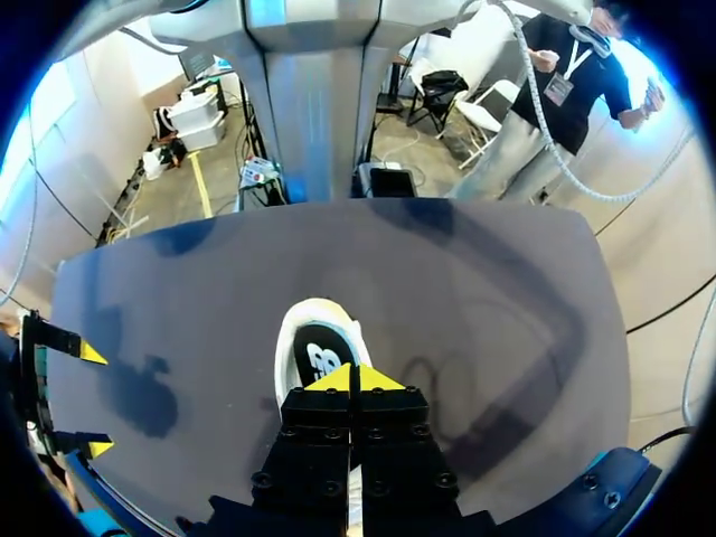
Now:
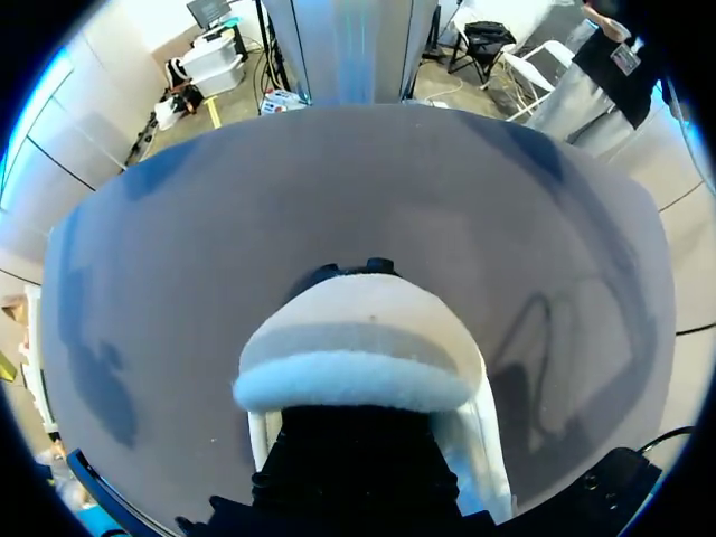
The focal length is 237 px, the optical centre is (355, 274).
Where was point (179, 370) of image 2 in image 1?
[209, 361]
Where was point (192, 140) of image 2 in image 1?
[207, 219]
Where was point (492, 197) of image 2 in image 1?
[388, 255]
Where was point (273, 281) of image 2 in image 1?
[267, 308]
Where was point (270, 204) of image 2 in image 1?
[263, 268]
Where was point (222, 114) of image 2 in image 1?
[204, 170]
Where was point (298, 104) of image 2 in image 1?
[272, 172]
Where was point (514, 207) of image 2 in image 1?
[403, 259]
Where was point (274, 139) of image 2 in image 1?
[263, 227]
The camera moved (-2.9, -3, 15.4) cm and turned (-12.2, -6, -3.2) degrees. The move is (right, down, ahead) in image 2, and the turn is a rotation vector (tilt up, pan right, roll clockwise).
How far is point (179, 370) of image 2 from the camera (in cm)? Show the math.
In image 1: (209, 361)
Lens distortion: too large to triangulate
Depth by eye ~ 13.9 cm
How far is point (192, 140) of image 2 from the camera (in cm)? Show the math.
In image 1: (207, 219)
Lens distortion: too large to triangulate
Depth by eye ~ 19.1 cm
